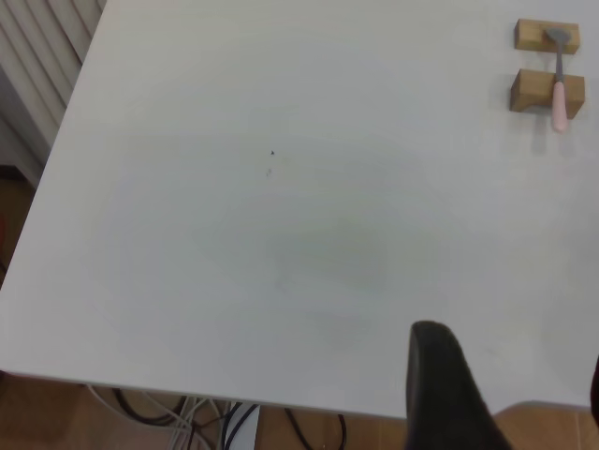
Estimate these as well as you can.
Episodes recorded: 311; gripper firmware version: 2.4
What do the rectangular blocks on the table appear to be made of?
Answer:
Wood
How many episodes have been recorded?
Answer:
311 episodes
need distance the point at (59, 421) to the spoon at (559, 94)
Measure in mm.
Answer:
~1437 mm
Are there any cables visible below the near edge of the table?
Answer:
Yes, cables are visible below the near edge of the table.
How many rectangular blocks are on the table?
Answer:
There are two rectangular blocks on the table.
